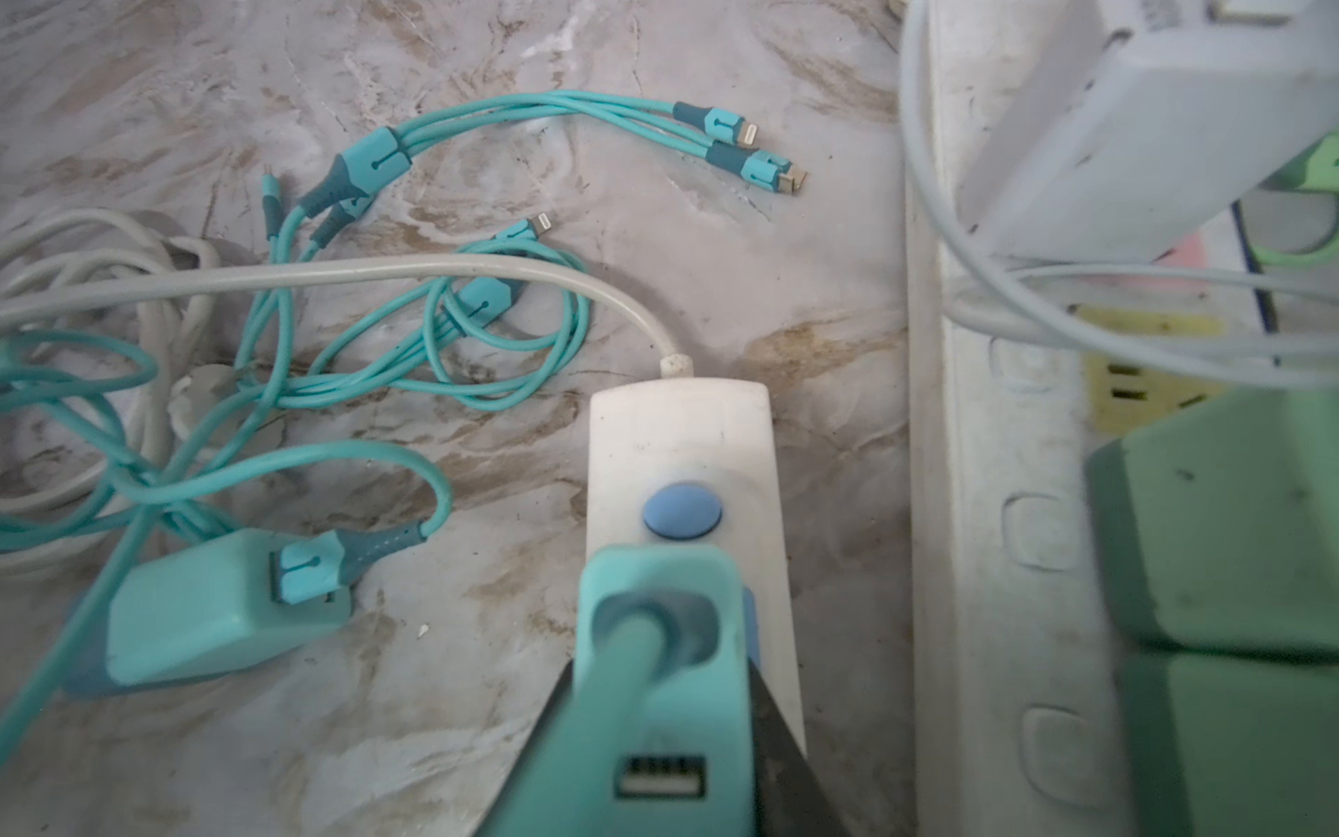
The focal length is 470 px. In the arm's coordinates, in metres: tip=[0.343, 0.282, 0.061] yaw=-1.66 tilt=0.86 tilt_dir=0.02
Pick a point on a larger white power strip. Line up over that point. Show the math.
Larger white power strip: at (1164, 106)
Spot straight below the gripper: (662, 683)
Error right in the image: about 0.101 m
Error up in the image: about 0.097 m
Image right, in the arm's axes = (cos(yaw), sin(yaw)) = (cos(-1.66), sin(-1.66)) = (-0.089, -0.996)
Image up, in the arm's axes = (-sin(yaw), cos(yaw)) = (0.996, -0.089)
Move = error right * image right + error up * image up = 0.101 * (-0.089, -0.996) + 0.097 * (0.996, -0.089) = (0.088, -0.109) m
Goal = tip + move = (0.343, 0.282) + (0.088, -0.109) = (0.431, 0.173) m
Length of the move = sqrt(0.088^2 + (-0.109)^2) = 0.140 m
Lined up already (within 0.02 m)? 0.140 >= 0.02, so no
